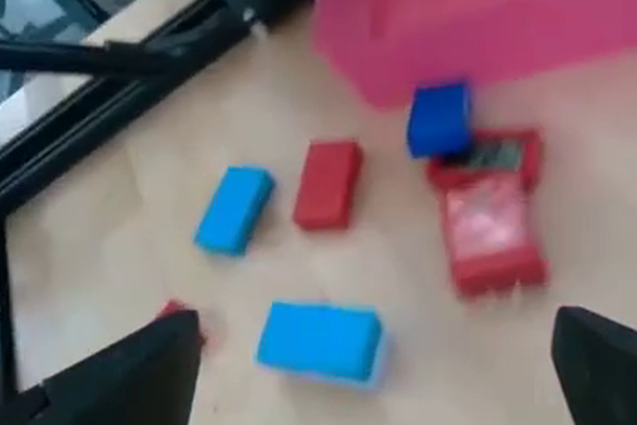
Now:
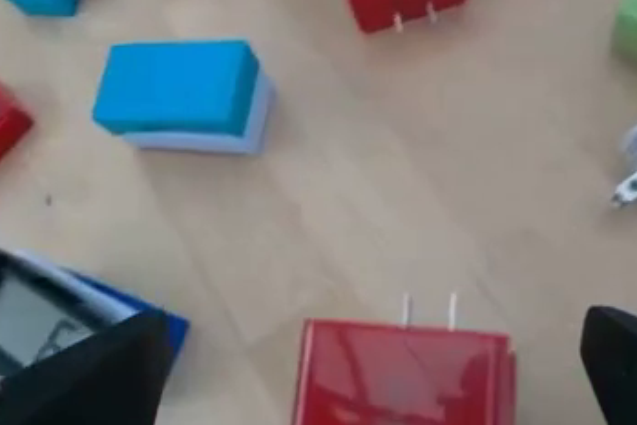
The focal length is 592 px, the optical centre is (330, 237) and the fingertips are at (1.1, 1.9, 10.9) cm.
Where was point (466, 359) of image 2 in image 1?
out of view
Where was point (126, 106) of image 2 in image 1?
[282, 354]
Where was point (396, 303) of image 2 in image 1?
out of view
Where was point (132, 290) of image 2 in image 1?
out of view
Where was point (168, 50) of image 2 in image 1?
[316, 314]
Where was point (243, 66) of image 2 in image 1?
[371, 331]
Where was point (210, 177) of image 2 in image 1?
[341, 404]
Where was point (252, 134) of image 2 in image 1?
[375, 378]
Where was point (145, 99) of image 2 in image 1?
[296, 350]
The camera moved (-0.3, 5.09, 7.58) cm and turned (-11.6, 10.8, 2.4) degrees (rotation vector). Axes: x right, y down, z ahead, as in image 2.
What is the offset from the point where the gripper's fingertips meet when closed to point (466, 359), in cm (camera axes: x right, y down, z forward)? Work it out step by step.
Same point in image 1: out of view, so can't triangulate
Depth by eye ~ 12.0 cm
Right of the camera = (x - centre x) * depth / focal length = (466 - 330) * 12.0 / 592 = 2.8 cm
Down from the camera = (y - centre y) * depth / focal length = (359 - 237) * 12.0 / 592 = 2.5 cm
Offset = (right, down, depth) - fingertips = (2.8, 2.5, 12.0) - (1.1, 1.9, 10.9) = (1.7, 0.6, 1.1) cm
Between the fingers? maybe
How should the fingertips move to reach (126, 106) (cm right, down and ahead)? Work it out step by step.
Same point in image 1: (282, 354)
Lens distortion: small
With the camera's turn undone = (282, 354) rotated by (11.6, -10.8, -2.4) degrees = (171, 238)
Disparity in y = 238 - 106 = 132 px
Pixels from centre = 238 - 237 = 1 px
Depth = (focal length * move down - pixels from centre * move ahead) / disparity = (592 * 5.09 - 1 * 7.58) / 132 = (3013.28 - 7.58) / 132 = 3005.7 / 132 = 22.8 cm
Right of the camera = (x - centre x) * depth / focal length = (126 - 330) * 22.8 / 592 = -7.9 cm
Down from the camera = (y - centre y) * depth / focal length = (106 - 237) * 22.8 / 592 = -5.0 cm
Offset = (right, down, depth) - fingertips = (-7.9, -5.0, 22.8) - (1.1, 1.9, 10.9) = (-9.0, -6.9, 11.9) cm
Between the fingers? no
